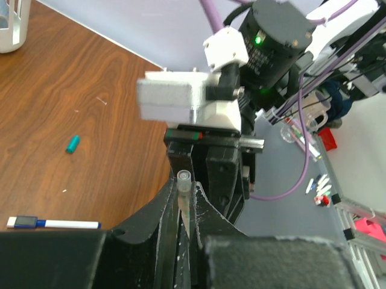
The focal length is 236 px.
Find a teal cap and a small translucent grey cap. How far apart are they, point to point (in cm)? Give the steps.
Teal cap: at (72, 143), depth ≈ 39.3 cm
Small translucent grey cap: at (182, 179), depth ≈ 13.1 cm
Gap across the image ≈ 20.2 cm
Depth gap = 39.3 - 13.1 = 26.2 cm
Total distance = √(gap across the image² + depth gap²) = √(20.2² + 26.2²) = 33.1 cm
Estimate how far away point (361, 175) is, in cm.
220.3
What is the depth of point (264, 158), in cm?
67.7
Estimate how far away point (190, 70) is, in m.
0.735
